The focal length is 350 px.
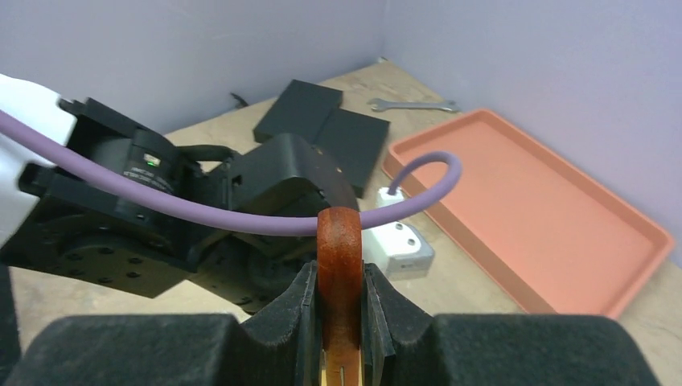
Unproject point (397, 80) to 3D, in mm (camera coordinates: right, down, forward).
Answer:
(103, -240, 711)

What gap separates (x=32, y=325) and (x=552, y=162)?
2.306 ft

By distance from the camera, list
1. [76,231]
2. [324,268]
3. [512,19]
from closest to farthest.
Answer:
[324,268] → [76,231] → [512,19]

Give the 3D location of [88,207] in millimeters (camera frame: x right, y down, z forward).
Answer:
(-106, 4, 141)

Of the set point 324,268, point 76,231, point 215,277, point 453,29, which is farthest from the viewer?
point 453,29

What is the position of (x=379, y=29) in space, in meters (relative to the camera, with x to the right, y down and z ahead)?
(0.067, -0.355, 0.734)

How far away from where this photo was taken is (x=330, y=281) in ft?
0.348

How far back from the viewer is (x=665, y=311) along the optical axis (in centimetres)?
42.0

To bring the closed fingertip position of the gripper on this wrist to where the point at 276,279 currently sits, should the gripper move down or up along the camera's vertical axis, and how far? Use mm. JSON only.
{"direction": "down", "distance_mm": 28}

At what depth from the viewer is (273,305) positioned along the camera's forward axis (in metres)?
0.089

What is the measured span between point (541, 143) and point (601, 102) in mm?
108

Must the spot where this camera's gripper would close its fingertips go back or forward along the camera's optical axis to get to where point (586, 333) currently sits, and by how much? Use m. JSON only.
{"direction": "back", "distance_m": 0.115}

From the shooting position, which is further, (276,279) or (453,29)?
(453,29)

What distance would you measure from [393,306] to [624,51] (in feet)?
1.673

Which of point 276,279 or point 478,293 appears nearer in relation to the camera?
point 276,279

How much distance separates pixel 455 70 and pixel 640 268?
41.9 cm

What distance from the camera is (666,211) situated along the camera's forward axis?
1.494 ft

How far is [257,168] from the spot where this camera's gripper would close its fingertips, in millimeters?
75

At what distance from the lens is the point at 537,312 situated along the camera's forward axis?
0.392m

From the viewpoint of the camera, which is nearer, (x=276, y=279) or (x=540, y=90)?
(x=276, y=279)

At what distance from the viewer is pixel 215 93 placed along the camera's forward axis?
0.609 meters

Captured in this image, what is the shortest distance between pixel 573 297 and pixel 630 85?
10.73 inches

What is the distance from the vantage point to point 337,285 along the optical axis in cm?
10.6

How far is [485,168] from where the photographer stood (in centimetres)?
53.9

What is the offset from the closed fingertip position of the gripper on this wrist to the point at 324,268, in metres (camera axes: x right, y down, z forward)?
(-0.005, -0.005, -0.042)

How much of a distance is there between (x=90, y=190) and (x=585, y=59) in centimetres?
55.8

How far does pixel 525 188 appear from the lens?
517 millimetres
